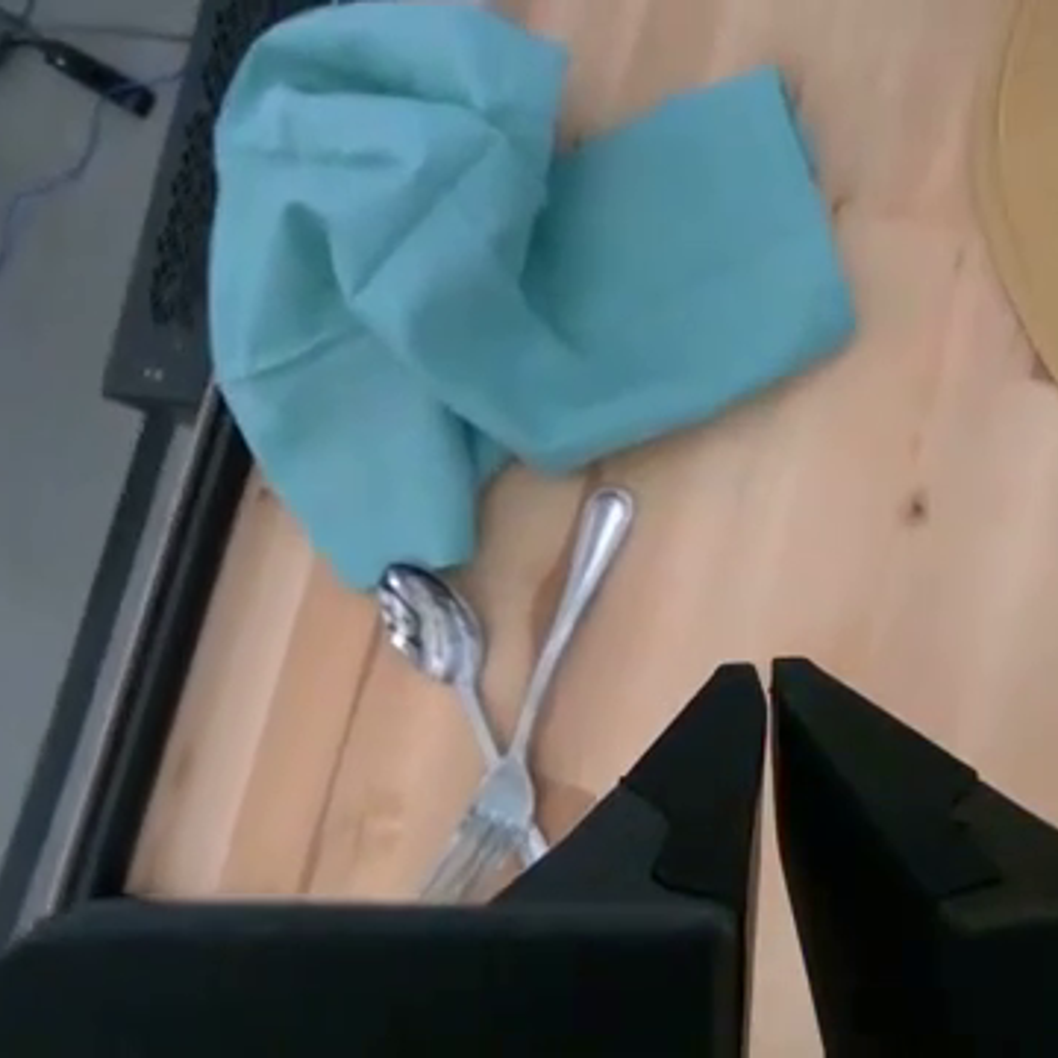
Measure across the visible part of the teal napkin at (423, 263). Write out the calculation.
Actual span ≈ 27.8 cm
Edge pixels: (218, 381), (759, 71)
Span in pixels = √((759 - 218)² + (381 - 71)²) = 624 px
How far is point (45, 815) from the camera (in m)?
1.499
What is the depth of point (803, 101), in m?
0.418
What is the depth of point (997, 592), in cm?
36.1
